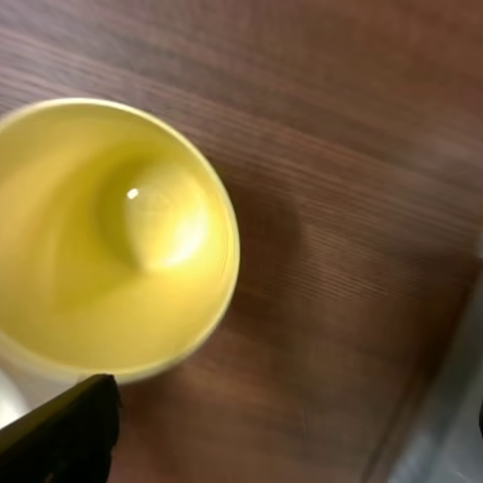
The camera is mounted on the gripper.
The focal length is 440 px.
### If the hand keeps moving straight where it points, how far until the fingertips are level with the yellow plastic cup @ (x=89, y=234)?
0.093 metres.

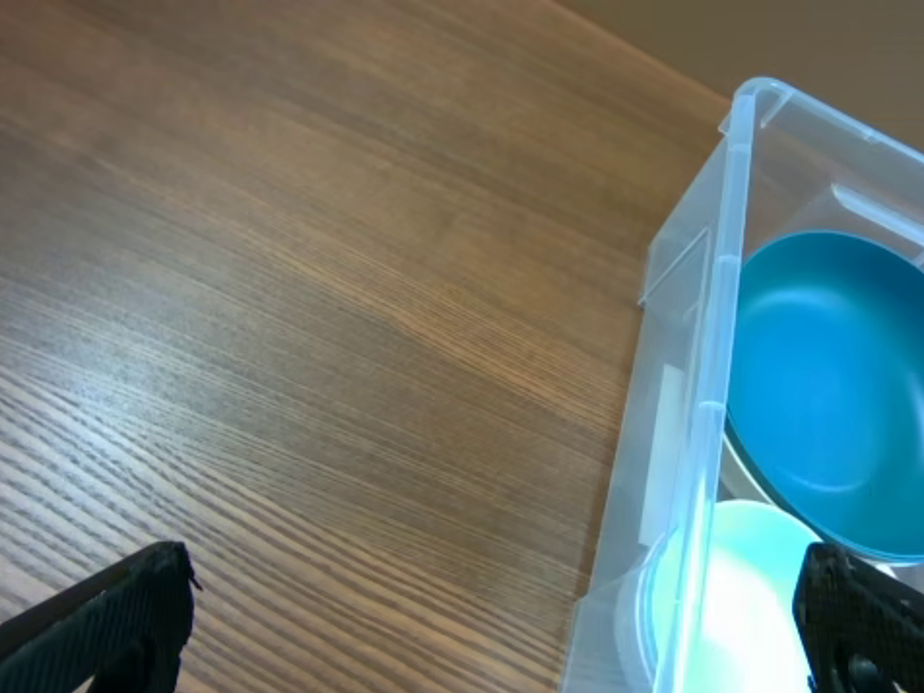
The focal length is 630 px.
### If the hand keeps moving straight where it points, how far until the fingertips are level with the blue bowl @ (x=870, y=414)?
0.289 metres.

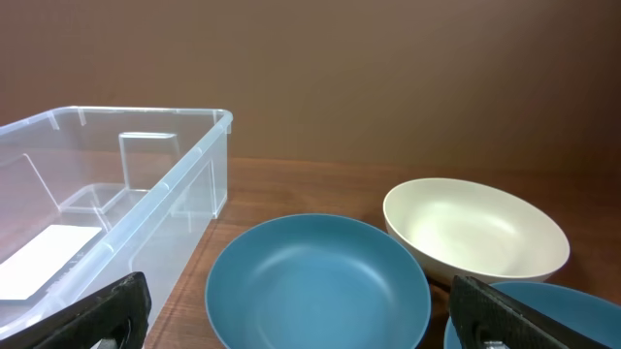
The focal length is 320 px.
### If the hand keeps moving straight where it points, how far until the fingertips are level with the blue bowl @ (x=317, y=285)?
0.179 metres.

